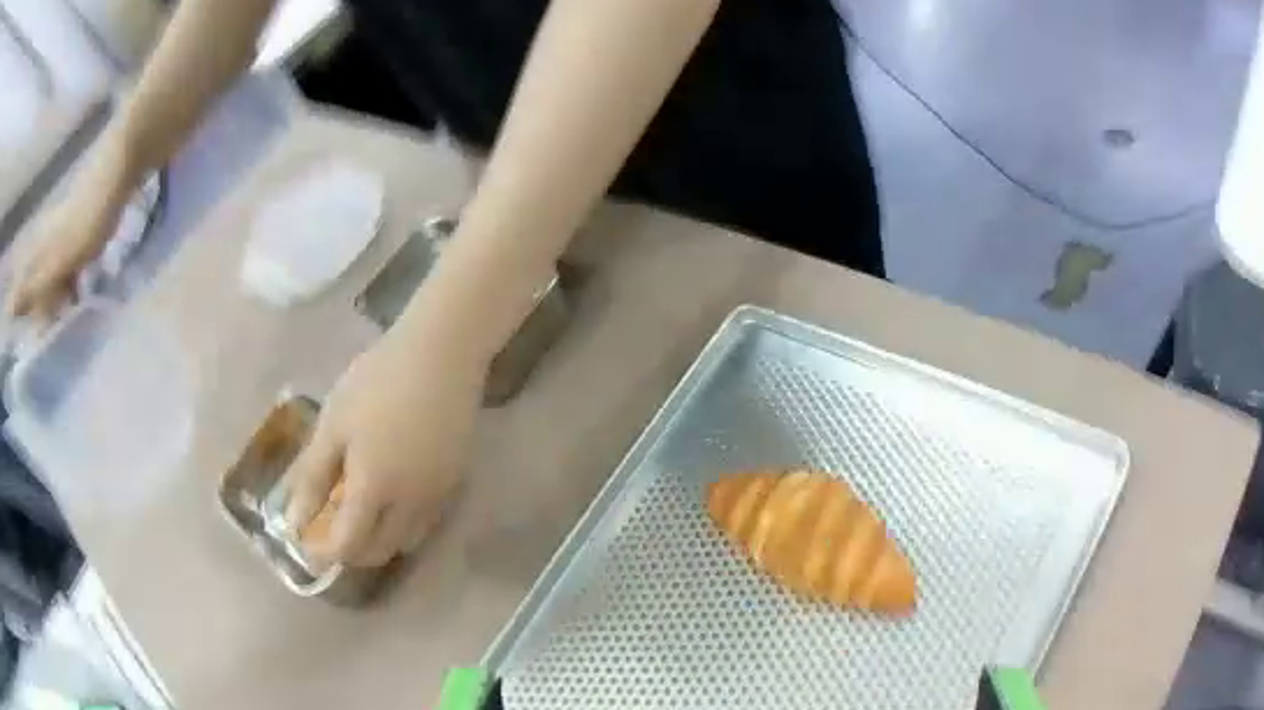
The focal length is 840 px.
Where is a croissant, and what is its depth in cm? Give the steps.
Pixel: (812, 534)
Opposite edges: (746, 471), (890, 615)
Size in the image = sqrt((890 - 746)**2 + (615 - 471)**2) = 204 px
Physical size ~ 12.7 cm
Distance = focal length * physical size / size in the image = 840 * 12.7 / 204 = 52.3 cm
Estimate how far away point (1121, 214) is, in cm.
172.3
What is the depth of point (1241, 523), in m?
1.253
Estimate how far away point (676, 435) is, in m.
0.594
